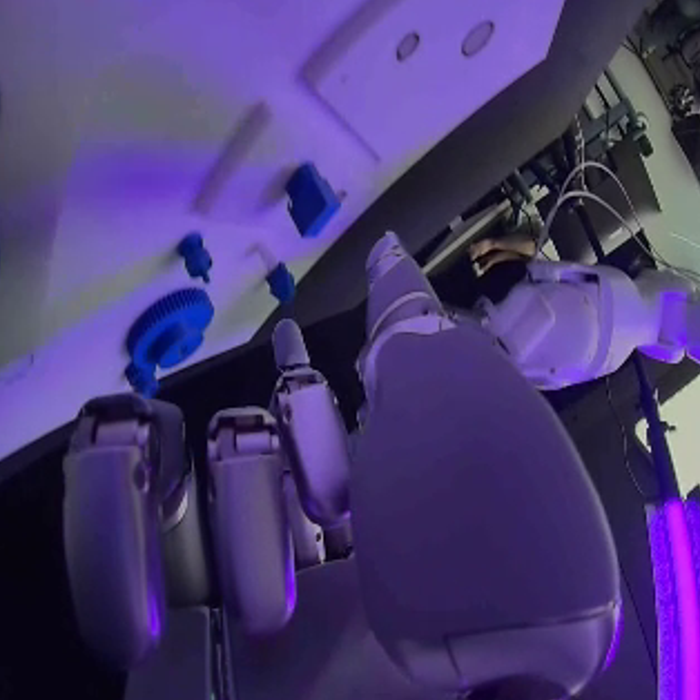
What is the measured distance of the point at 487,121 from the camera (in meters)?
0.249

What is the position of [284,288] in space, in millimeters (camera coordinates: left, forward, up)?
(54, 244, 41)

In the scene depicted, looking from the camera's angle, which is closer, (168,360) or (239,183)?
(239,183)

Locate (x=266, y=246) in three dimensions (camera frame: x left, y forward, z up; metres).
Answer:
(0.059, 0.205, 0.059)

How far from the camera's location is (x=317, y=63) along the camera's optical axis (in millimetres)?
99

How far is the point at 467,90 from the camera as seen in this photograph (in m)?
0.167

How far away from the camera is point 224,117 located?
9.6cm

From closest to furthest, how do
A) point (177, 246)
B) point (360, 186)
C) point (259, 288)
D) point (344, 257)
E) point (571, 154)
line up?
1. point (177, 246)
2. point (360, 186)
3. point (259, 288)
4. point (344, 257)
5. point (571, 154)

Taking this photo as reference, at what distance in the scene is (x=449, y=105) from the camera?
17.6 centimetres

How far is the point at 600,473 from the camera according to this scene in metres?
1.729

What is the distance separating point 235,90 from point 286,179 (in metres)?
0.059

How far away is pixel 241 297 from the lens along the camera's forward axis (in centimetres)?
24.6

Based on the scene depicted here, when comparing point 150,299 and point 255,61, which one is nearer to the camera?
point 255,61

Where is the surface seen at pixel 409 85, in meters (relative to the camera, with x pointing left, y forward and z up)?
(-0.029, 0.135, 0.112)

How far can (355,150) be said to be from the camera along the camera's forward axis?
6.57 inches

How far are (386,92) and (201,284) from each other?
5.59 inches

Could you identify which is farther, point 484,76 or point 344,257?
point 344,257

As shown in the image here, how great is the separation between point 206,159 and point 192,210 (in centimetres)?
2.6

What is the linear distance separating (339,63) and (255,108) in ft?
0.116

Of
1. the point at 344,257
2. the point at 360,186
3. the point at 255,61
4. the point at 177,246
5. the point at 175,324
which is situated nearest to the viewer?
the point at 255,61

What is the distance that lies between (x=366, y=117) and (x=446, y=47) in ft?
0.165

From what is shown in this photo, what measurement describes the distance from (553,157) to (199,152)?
86.6 cm

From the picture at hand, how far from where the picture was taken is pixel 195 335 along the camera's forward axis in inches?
7.33
